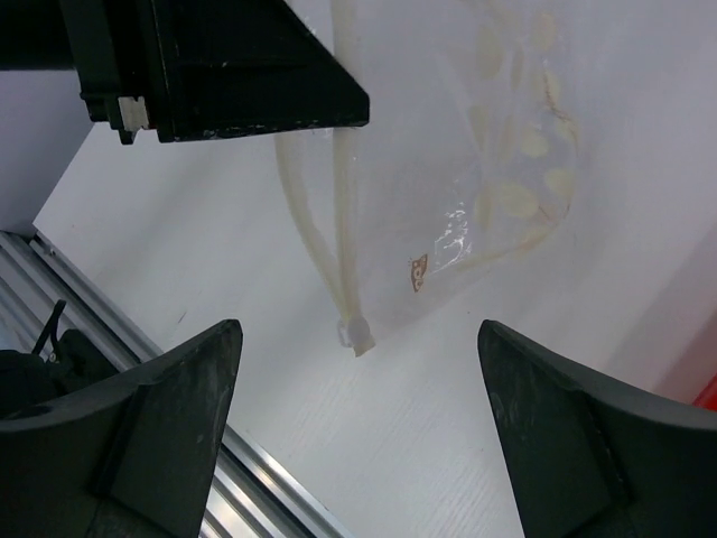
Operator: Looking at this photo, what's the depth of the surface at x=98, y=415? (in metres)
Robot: I'd estimate 0.072 m.
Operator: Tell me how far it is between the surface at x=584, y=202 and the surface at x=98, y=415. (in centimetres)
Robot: 37.7 cm
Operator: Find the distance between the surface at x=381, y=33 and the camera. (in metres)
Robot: About 0.452 m.
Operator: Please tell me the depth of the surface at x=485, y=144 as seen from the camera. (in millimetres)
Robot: Around 396 mm.
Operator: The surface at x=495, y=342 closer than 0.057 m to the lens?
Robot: No
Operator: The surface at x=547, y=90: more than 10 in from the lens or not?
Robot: Yes
